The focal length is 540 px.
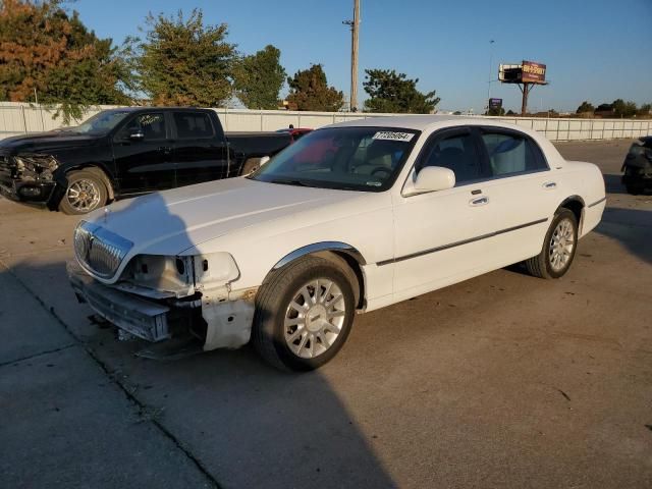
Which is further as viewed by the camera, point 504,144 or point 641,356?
point 504,144

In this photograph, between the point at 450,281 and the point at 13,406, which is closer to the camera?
the point at 13,406

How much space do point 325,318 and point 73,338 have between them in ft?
6.43

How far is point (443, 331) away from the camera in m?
4.31

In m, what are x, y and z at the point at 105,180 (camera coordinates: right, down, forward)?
(-3.54, -1.02, 8.71)

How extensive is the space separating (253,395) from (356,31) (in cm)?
2464

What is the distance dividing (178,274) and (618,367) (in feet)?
9.88

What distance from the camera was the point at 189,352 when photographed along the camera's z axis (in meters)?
3.20

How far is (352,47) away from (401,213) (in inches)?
917

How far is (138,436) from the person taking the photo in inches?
114

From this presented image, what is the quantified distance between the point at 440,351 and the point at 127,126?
6909mm

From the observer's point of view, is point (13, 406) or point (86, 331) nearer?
point (13, 406)

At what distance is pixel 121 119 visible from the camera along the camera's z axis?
8891 millimetres

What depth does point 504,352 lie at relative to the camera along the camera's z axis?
3939 millimetres

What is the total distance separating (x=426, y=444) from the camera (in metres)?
2.84

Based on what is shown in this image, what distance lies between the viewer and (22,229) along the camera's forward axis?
7.80 meters

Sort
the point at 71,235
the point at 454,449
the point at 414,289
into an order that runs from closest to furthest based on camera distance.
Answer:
the point at 454,449 < the point at 414,289 < the point at 71,235

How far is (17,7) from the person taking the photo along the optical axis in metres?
20.6

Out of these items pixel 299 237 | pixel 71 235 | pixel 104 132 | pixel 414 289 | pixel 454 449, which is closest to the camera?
pixel 454 449

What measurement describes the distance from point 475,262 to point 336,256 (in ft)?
4.84

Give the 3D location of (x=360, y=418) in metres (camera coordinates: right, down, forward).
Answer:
(0.19, 0.99, 3.08)

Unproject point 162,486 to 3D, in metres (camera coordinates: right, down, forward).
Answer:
(-0.76, 1.12, 2.51)

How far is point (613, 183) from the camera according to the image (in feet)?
47.8
